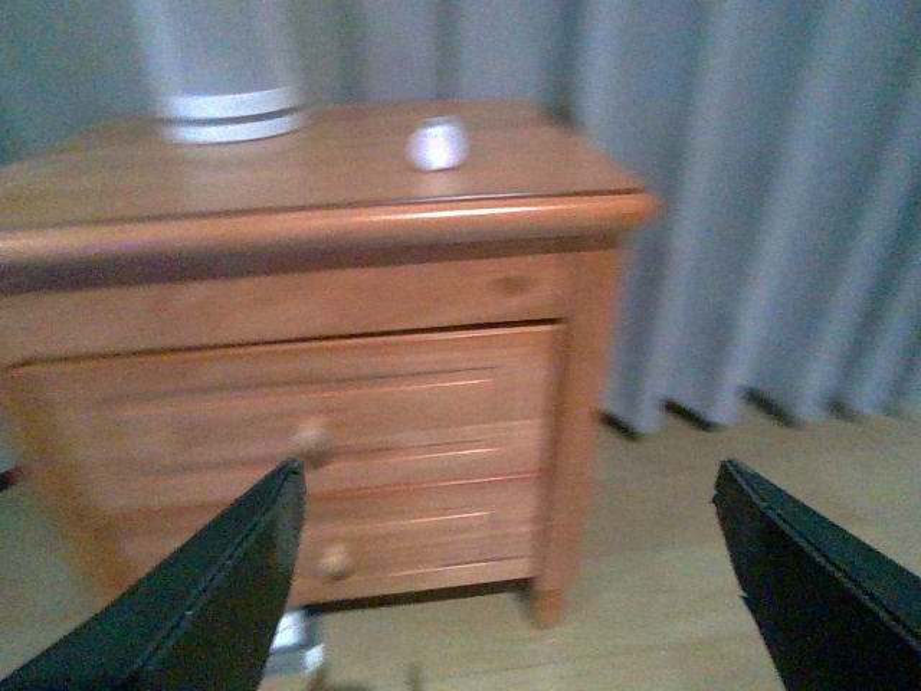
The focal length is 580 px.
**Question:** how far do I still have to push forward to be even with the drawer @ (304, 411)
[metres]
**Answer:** The drawer @ (304, 411): 0.282 metres.

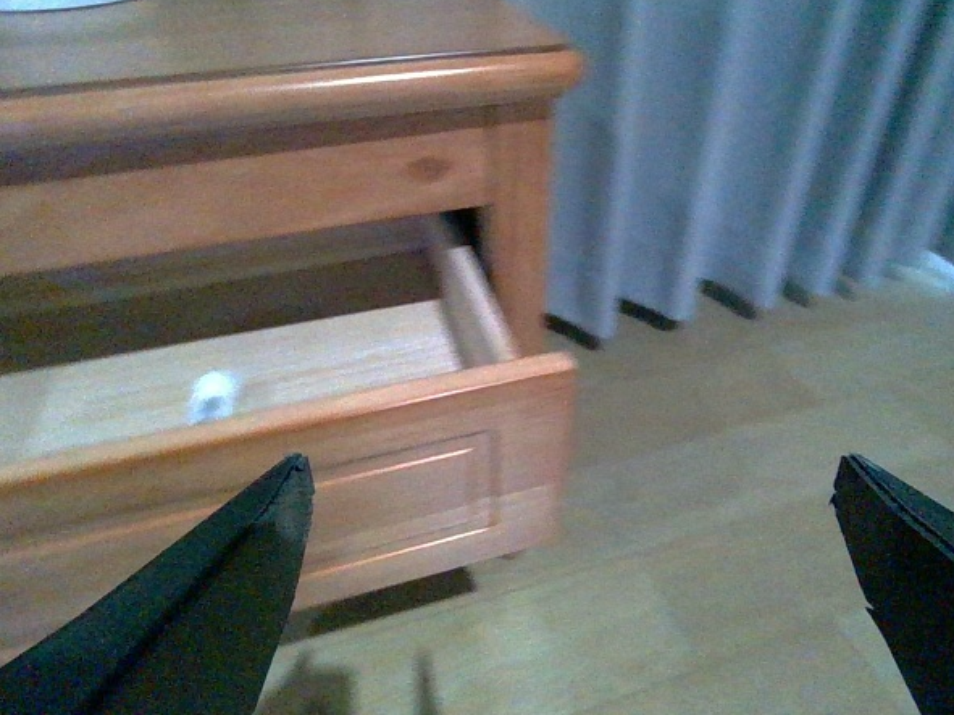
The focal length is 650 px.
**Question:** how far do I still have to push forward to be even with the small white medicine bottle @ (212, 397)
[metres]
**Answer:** The small white medicine bottle @ (212, 397): 0.267 metres.

